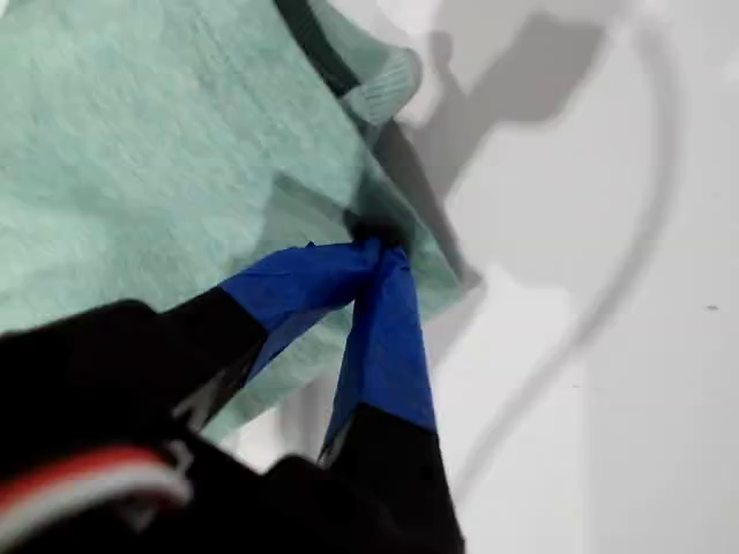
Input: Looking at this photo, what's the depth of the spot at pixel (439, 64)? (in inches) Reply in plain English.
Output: Seen from the camera, the spot at pixel (439, 64) lies at a depth of 7.0 inches.
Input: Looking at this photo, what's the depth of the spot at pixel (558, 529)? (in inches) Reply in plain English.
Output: Seen from the camera, the spot at pixel (558, 529) lies at a depth of 8.3 inches.
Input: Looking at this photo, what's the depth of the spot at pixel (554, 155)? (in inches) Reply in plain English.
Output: Seen from the camera, the spot at pixel (554, 155) lies at a depth of 7.0 inches.
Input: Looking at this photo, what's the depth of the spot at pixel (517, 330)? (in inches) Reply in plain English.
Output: Seen from the camera, the spot at pixel (517, 330) lies at a depth of 7.7 inches.
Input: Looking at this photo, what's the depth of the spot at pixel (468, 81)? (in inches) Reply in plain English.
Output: Seen from the camera, the spot at pixel (468, 81) lies at a depth of 6.9 inches.
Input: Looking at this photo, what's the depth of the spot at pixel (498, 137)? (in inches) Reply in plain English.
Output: Seen from the camera, the spot at pixel (498, 137) lies at a depth of 7.0 inches.
